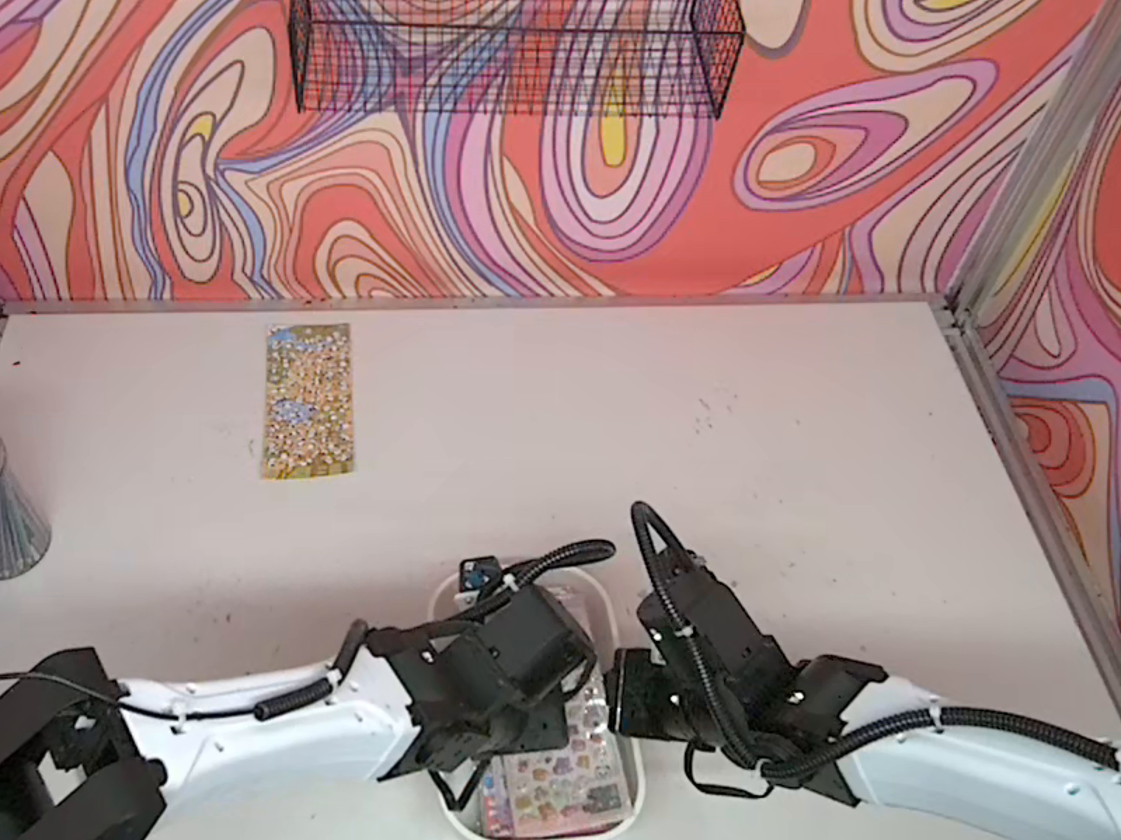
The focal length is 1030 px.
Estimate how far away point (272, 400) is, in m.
1.13
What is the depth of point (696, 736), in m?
0.73
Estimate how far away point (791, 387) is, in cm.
114.9
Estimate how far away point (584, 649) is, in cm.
67.0
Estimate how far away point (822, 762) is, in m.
0.61
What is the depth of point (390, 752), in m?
0.58
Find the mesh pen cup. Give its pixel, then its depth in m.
(10, 537), 0.966 m
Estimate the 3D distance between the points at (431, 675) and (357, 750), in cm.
7.5
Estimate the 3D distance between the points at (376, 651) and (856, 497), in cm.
65.2
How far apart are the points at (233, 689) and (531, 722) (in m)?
0.31
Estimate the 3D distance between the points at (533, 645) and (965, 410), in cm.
73.1
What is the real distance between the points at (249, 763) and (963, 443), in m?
0.92
